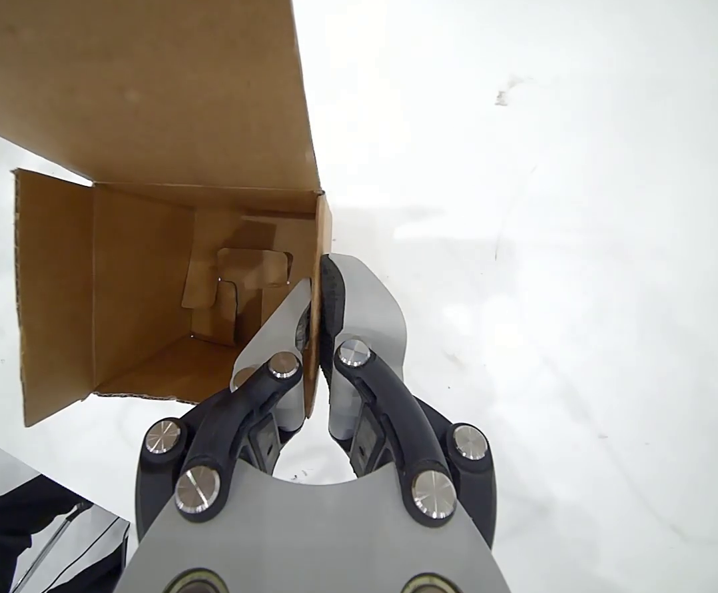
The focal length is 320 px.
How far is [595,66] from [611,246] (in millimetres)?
109

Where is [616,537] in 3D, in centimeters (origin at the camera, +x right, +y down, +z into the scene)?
(15.6, 14.6, 20.0)

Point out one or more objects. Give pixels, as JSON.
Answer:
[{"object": "carton", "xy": [140, 149]}]

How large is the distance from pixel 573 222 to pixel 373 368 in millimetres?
173

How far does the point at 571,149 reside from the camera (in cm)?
18.7

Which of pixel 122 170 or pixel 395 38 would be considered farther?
pixel 395 38

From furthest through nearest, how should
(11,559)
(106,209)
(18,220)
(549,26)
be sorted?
(11,559) > (549,26) > (106,209) > (18,220)

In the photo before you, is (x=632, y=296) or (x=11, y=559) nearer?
(x=632, y=296)

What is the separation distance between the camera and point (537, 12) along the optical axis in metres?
0.182

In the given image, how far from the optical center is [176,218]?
0.189 metres

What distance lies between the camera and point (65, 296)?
0.132 metres

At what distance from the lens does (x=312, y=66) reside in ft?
0.658

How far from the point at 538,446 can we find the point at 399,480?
178 mm

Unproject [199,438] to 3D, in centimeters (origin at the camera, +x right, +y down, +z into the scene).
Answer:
(-3.5, 3.0, 6.7)

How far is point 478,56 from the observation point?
188 millimetres

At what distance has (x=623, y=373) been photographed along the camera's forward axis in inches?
7.62

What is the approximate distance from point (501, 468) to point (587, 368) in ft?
0.260

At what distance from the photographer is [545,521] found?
0.674ft
